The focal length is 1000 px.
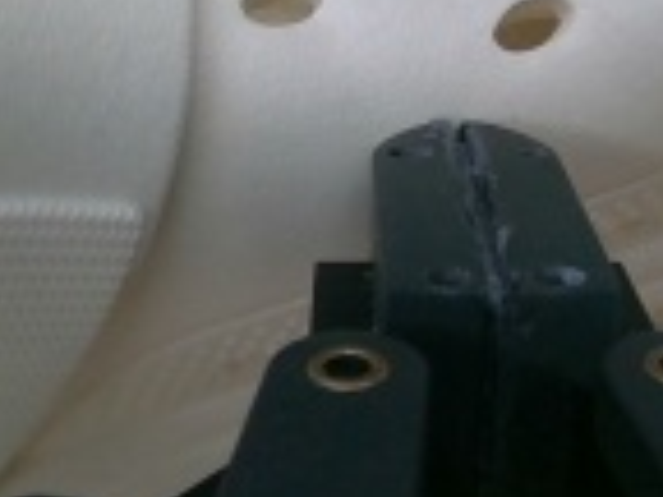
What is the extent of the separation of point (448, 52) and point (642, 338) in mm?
41

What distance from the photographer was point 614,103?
0.105 metres

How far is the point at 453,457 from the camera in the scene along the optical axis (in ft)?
0.269

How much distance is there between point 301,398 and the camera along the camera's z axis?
70 millimetres

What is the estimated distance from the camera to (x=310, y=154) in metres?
0.099

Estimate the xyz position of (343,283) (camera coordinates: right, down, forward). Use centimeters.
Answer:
(0.1, 0.3, 9.3)

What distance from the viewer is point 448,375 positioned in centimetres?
8.0

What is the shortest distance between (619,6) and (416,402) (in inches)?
2.12

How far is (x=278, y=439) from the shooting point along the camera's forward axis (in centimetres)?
6.6

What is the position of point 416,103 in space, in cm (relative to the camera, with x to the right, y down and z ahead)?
(0.9, -1.5, 10.4)

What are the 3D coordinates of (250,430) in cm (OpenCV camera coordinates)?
(-0.5, 1.2, 6.7)

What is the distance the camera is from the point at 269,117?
0.095m

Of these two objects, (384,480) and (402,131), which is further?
(402,131)

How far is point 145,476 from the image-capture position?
4.82 inches

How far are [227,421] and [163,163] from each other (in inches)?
1.60

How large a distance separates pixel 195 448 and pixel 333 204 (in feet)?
0.122

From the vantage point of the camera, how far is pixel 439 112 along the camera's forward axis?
10.5 centimetres

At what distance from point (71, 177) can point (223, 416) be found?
35mm
